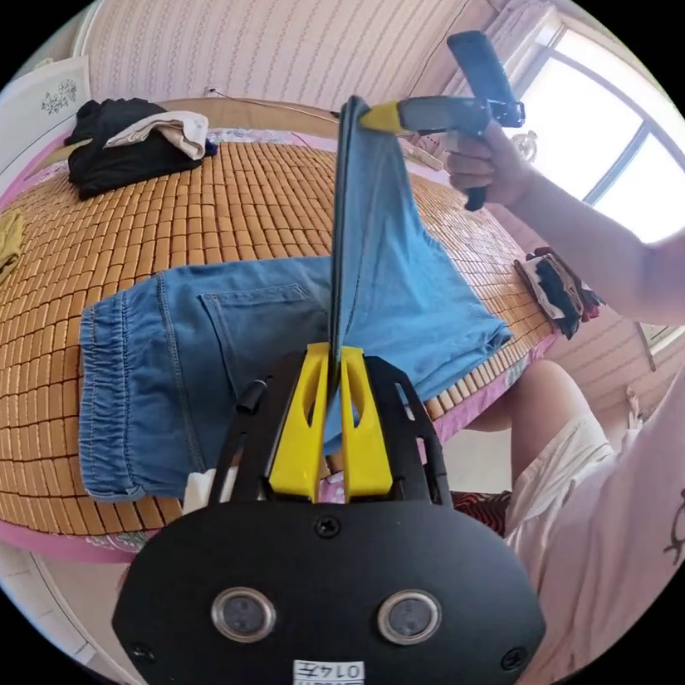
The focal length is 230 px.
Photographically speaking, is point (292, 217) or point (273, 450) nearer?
point (273, 450)

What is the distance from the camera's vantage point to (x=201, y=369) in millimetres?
200

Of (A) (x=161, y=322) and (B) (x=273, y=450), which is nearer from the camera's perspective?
(B) (x=273, y=450)

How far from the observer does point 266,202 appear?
0.39 metres

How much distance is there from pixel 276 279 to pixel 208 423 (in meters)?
0.20

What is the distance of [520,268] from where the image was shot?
0.72 m

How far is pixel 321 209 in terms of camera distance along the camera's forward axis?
1.460 ft

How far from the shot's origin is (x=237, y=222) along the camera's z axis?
33.8 centimetres

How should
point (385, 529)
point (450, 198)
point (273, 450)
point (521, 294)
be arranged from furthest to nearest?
point (450, 198) > point (521, 294) > point (273, 450) > point (385, 529)

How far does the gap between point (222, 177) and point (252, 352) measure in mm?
428

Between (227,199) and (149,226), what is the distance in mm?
154

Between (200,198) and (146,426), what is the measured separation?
0.40 metres

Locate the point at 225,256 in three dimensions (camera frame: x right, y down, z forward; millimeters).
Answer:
(-167, -122, 297)

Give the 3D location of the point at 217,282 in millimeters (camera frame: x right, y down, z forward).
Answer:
(-152, -73, 257)

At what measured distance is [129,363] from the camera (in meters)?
0.16

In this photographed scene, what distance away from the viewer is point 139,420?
0.15 m

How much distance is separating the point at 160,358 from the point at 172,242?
206mm

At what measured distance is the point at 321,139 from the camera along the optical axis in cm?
70.6

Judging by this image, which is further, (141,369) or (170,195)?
(170,195)

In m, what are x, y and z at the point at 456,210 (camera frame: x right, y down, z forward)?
(0.458, -0.527, 0.788)

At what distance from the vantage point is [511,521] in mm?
250

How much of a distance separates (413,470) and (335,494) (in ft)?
0.64

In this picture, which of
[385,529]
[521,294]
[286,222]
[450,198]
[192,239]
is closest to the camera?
[385,529]
